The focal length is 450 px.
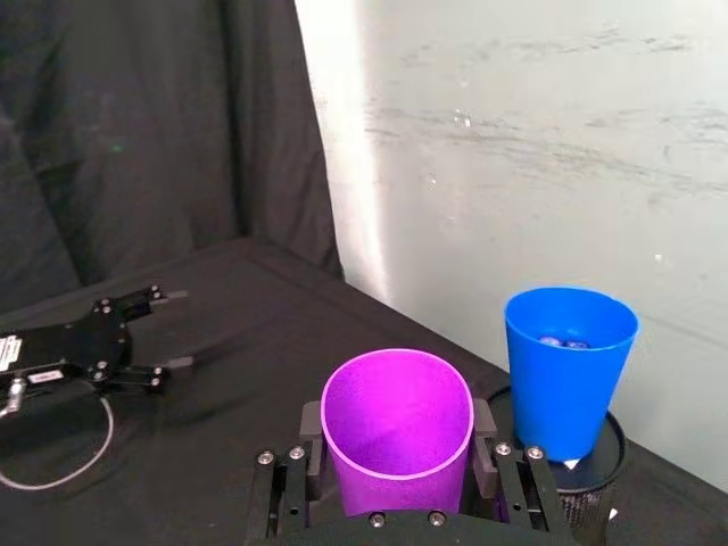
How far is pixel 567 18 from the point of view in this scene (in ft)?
1.806

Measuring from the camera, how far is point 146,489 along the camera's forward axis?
14.60 inches

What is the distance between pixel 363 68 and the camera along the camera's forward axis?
35.84 inches

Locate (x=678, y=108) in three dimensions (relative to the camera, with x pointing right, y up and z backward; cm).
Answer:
(34.7, 18.2, -48.8)

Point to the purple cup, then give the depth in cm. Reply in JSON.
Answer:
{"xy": [397, 425], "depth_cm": 17.8}

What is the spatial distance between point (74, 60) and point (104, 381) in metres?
0.555

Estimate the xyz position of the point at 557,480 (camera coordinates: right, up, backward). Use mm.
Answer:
(103, -109, -235)

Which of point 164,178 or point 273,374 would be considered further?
point 164,178

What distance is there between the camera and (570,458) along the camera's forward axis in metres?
0.244

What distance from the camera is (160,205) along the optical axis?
790 mm

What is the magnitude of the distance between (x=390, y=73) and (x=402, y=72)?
0.033 m

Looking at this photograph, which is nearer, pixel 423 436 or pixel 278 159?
pixel 423 436

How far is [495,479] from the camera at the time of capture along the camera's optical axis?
0.138 m

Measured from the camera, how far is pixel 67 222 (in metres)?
0.715

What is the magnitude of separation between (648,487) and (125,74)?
835mm

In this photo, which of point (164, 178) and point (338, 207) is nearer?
point (164, 178)

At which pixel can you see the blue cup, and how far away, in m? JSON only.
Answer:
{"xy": [567, 370], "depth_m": 0.210}

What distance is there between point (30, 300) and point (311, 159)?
54.2 centimetres

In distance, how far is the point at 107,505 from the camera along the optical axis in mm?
361
